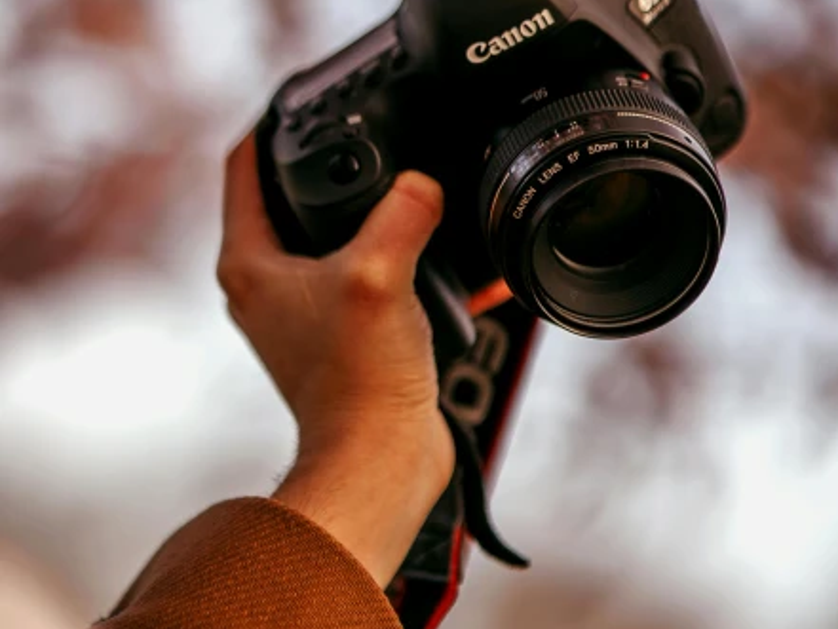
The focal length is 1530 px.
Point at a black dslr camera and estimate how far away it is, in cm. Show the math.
Location: (529, 113)
Endpoints: (263, 120), (742, 109)
Apparent span = sqrt((742 - 263)**2 + (120 - 109)**2) = 479 px
Physical span ~ 13.9 cm
Depth = focal length * physical span / apparent span = 1530 * 13.9 / 479 = 44.4 cm
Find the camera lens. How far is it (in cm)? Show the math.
Location: (605, 209)
Endpoints: (597, 86), (612, 335)
Apparent span = sqrt((612 - 597)**2 + (335 - 86)**2) = 249 px
Physical span ~ 6.7 cm
Depth = focal length * physical span / apparent span = 1530 * 6.7 / 249 = 41.2 cm
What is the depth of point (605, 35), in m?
0.44
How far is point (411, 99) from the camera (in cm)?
45.9
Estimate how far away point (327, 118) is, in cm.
45.6
